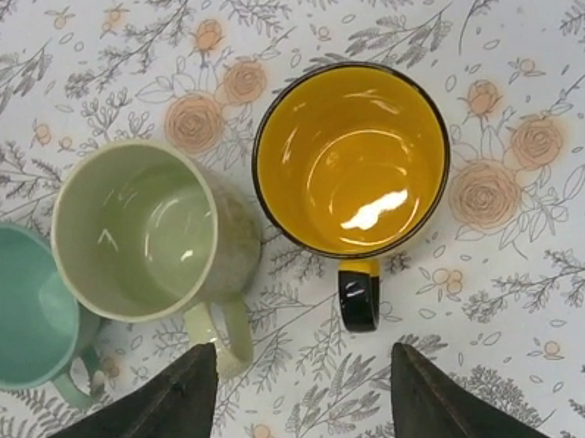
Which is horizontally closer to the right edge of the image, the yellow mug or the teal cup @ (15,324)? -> the yellow mug
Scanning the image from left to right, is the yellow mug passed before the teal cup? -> no
